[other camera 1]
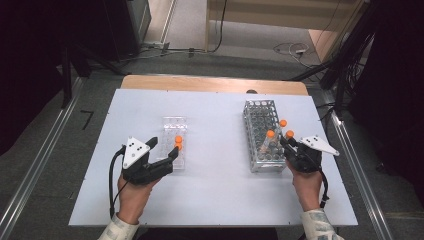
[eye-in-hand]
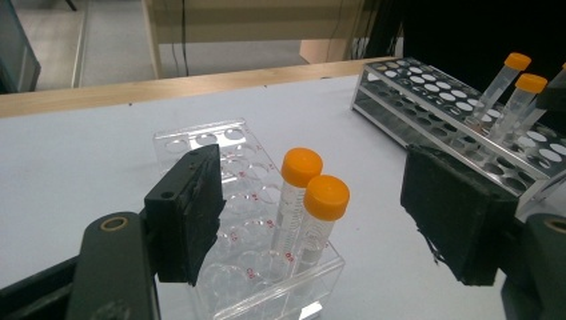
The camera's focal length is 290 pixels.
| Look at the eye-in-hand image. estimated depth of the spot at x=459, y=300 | 23.2 cm. |
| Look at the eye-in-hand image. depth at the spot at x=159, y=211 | 6.8 cm. |
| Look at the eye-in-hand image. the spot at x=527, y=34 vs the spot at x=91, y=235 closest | The spot at x=91, y=235. |
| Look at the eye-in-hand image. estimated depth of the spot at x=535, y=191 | 25.6 cm. |
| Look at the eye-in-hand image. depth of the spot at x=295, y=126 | 39.0 cm. |
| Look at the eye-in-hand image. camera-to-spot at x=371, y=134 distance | 39.7 cm. |
